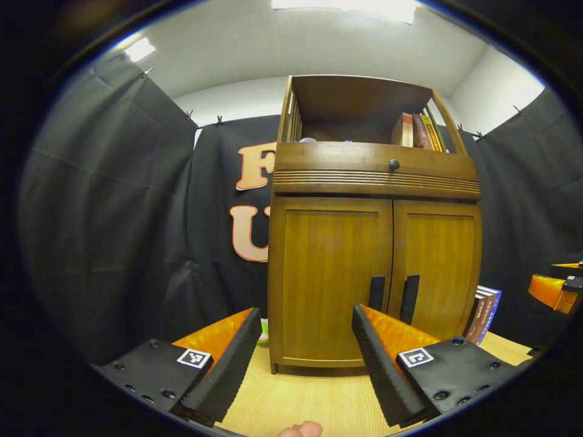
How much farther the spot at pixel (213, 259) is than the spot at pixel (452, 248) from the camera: 0.59 meters.
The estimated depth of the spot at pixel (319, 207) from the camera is 0.44 meters.
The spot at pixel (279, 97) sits 1.49 meters from the camera.
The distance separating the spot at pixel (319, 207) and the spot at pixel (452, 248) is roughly 0.37 meters.
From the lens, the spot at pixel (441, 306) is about 0.34 meters away.
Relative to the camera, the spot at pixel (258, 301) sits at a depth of 0.92 meters.
